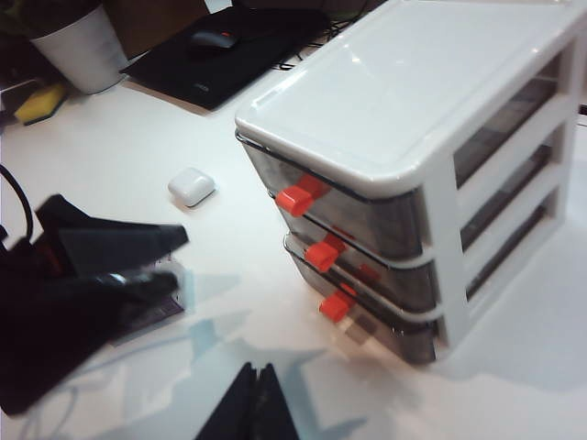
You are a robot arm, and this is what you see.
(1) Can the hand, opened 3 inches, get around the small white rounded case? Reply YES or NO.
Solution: YES
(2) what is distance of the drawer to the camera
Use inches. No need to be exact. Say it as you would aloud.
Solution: seven inches
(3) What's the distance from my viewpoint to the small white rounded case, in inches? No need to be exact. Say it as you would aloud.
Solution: nineteen inches
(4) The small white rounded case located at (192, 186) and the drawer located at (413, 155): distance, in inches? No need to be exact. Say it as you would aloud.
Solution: thirteen inches
